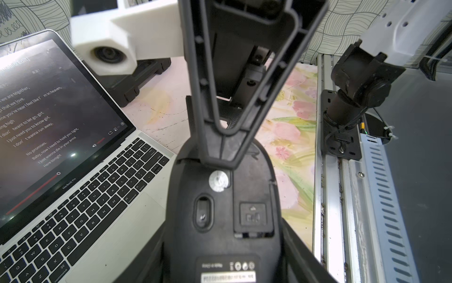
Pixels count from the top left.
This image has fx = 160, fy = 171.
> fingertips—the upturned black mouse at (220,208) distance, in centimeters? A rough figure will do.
3 cm.
